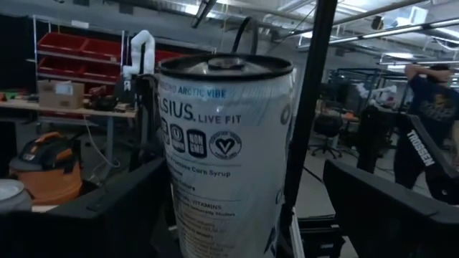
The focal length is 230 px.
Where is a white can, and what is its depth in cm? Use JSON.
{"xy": [225, 92], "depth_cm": 7.7}
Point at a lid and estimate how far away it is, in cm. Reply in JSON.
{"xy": [11, 186], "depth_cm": 25.1}
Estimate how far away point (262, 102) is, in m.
0.08
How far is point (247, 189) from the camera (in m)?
0.09
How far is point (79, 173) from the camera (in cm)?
210.8
